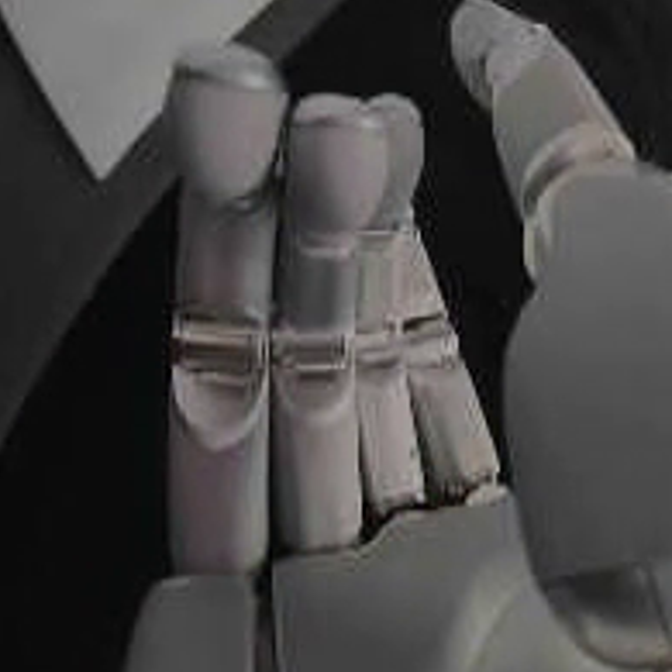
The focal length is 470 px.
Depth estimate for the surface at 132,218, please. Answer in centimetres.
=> about 22.7cm
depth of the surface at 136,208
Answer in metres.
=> about 0.226m
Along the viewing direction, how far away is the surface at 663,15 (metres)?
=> about 0.796m
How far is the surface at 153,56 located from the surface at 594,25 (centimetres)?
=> about 95.1cm
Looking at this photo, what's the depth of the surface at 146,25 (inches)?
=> about 5.7in
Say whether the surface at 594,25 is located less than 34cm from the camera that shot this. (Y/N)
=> N
